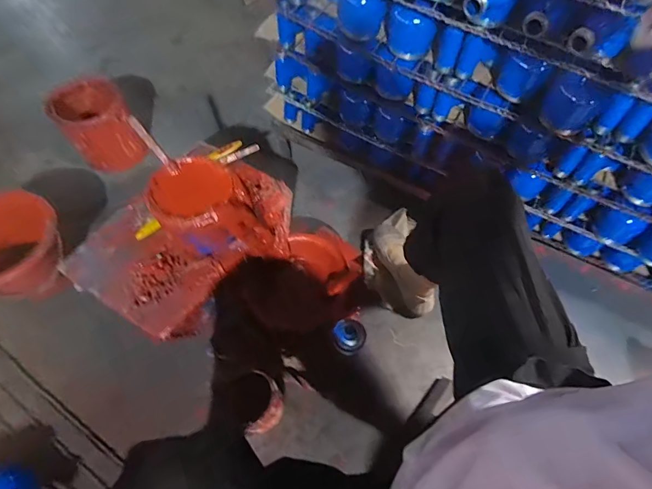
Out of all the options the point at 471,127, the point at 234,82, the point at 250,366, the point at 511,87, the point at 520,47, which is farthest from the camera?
the point at 234,82

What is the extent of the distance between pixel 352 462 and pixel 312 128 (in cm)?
77.3

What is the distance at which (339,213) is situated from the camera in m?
1.096

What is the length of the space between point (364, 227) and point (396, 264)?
21.5cm

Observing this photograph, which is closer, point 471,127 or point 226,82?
point 471,127

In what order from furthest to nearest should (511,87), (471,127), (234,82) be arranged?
1. (234,82)
2. (471,127)
3. (511,87)

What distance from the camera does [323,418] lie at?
2.594 feet

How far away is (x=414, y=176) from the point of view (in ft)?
2.949

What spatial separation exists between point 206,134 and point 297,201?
0.419 m

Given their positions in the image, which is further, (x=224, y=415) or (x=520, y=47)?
(x=224, y=415)

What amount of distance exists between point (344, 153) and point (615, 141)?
0.596 meters

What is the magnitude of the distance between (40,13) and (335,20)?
169.2cm

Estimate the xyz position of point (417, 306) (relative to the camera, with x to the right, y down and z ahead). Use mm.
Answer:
(201, 135, 841)

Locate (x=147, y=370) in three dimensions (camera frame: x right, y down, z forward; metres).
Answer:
(-0.367, 0.263, 0.867)

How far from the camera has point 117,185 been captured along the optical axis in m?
1.199

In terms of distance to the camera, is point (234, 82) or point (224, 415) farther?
point (234, 82)

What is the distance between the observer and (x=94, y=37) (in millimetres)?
1763

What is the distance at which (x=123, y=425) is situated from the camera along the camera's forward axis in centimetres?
88.3

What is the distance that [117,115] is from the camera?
1.122 m

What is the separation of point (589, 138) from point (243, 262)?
696 mm

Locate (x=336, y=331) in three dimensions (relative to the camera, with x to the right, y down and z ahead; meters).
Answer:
(0.021, 0.155, 0.706)

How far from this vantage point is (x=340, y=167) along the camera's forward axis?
104.3 cm

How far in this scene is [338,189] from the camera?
1073mm
